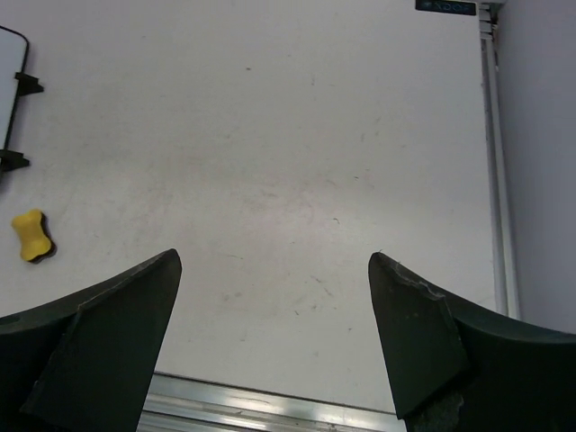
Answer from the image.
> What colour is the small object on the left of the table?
The small object on the left is yellow.
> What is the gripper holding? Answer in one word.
Nothing
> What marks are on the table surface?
The pale surface has small scuffs and specks on it.
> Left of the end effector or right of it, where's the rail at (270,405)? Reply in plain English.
To center on the rail at (270,405), the arm must translate left.
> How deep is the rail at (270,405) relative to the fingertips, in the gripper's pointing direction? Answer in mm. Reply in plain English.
For the fingertips to be even with the rail at (270,405), the arm must advance 11 millimeters.
